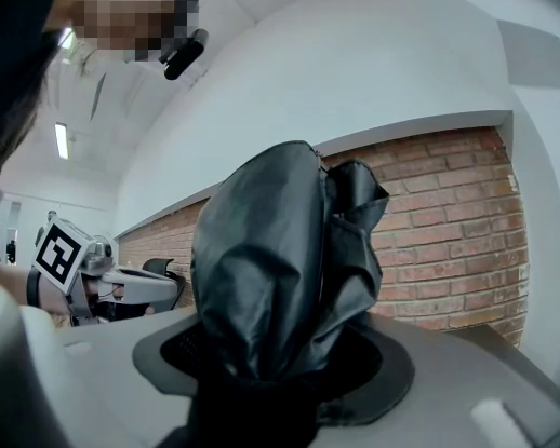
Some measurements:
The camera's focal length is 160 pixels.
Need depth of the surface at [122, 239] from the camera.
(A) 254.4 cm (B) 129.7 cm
(A)

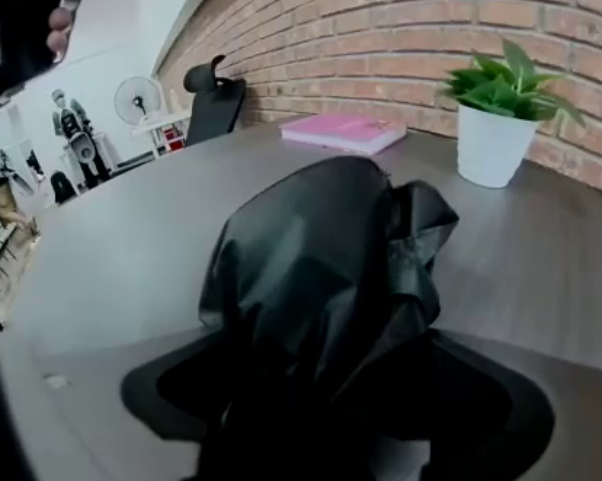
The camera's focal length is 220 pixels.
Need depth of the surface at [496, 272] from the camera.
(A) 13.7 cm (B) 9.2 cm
(A)

